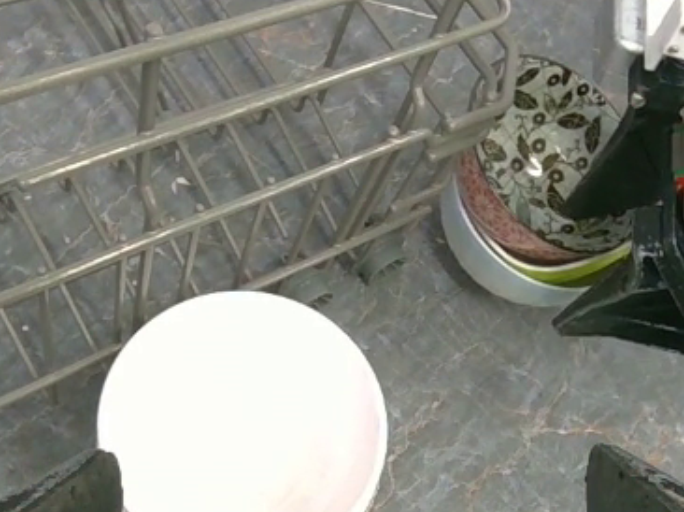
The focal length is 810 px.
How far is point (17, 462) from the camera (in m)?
0.384
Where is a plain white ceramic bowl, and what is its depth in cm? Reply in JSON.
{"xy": [240, 402], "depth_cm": 31.6}
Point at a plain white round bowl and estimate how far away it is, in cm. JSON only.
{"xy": [503, 281], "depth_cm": 44.2}
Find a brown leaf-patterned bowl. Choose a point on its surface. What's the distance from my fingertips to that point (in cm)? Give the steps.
Where the fingertips would meet: at (349, 464), depth ~ 14.9 cm
Brown leaf-patterned bowl: at (520, 172), depth ~ 45.2 cm
Forward = object depth - fingertip depth = 45.2 - 14.9 = 30.3 cm
Right of the fingertips ~ 9.2 cm
Down from the fingertips ~ -12.5 cm
Distance = sqrt(forward**2 + right**2 + down**2) = sqrt(30.3**2 + 9.2**2 + (-12.5)**2) = 34.0 cm
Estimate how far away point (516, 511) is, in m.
0.448
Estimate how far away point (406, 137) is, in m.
0.327
